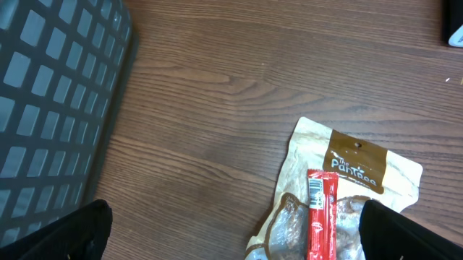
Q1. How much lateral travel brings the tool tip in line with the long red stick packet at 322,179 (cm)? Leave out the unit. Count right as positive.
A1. +10.2

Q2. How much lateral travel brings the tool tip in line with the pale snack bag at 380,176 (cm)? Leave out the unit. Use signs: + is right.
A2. +17.1

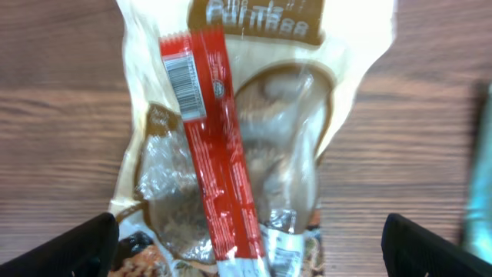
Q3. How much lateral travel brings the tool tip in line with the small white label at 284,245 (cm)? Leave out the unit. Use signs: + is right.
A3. +2.4

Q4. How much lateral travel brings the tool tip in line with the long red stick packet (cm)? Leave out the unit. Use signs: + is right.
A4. -2.6

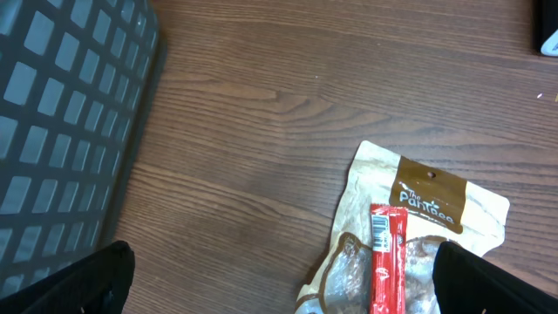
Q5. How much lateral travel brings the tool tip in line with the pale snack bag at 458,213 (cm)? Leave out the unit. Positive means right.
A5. +17.0

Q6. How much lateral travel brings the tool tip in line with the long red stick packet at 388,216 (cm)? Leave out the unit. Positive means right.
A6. +10.2

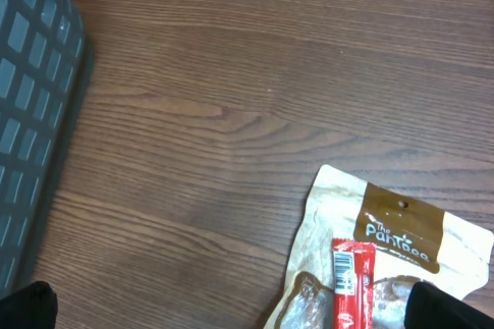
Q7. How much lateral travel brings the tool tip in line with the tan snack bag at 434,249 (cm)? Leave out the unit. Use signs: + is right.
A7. +17.1

